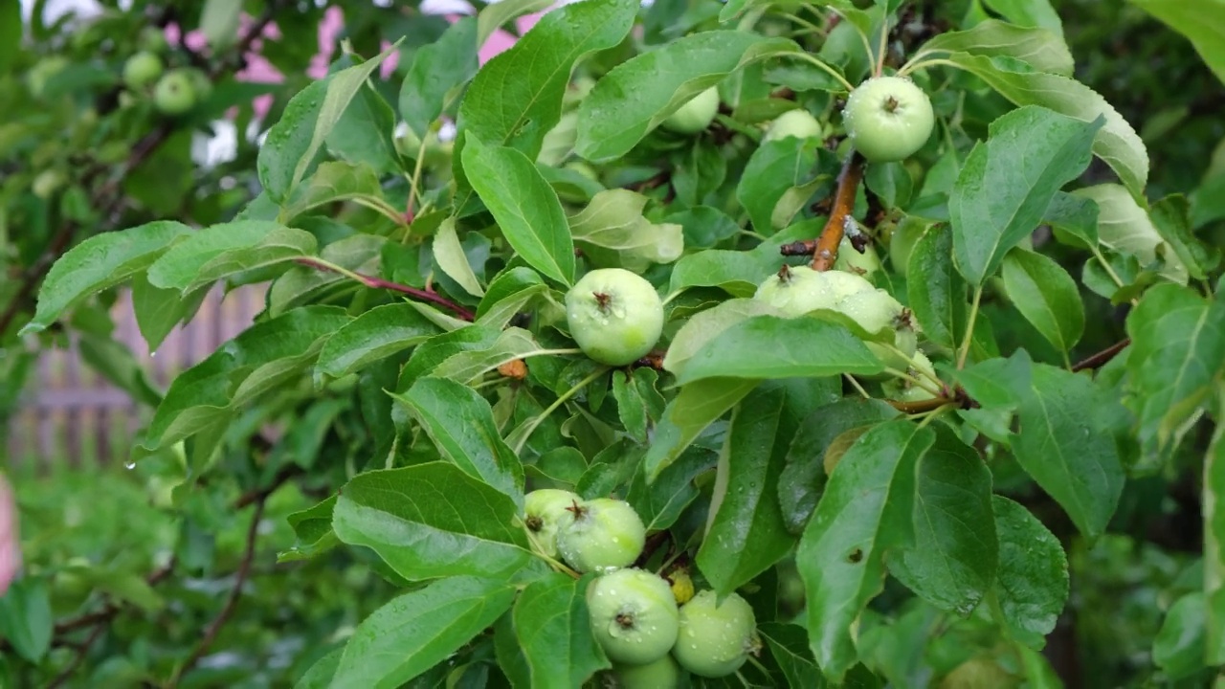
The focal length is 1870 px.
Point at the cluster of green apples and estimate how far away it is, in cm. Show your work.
Pixel: (637, 596)
Opposite edges: (529, 493), (727, 675)
Apparent size = sqrt((727 - 529)^2 + (675 - 493)^2) = 269 px
True size ≈ 8.6 cm
Depth = focal length * true size / apparent size = 1870 * 8.6 / 269 = 59.8 cm
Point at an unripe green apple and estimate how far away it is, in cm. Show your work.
Pixel: (613, 315)
Opposite edges: (576, 282), (651, 347)
Apparent size = sqrt((651 - 576)^2 + (347 - 282)^2) = 99 px
True size ≈ 3.3 cm
Depth = focal length * true size / apparent size = 1870 * 3.3 / 99 = 62.3 cm
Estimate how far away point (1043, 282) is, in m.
0.66
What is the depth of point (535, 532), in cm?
61.8
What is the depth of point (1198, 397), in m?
0.54
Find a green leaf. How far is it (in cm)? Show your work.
Pixel: (857, 537)
Opposite edges: (817, 662), (898, 419)
Apparent size = sqrt((898 - 817)^2 + (662 - 419)^2) = 256 px
True size ≈ 7.6 cm
Depth = focal length * true size / apparent size = 1870 * 7.6 / 256 = 55.5 cm
